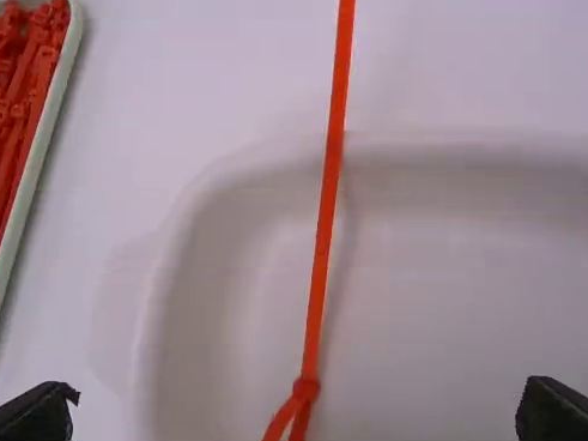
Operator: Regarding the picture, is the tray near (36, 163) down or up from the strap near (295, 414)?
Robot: up
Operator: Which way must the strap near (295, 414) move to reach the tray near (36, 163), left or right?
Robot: left
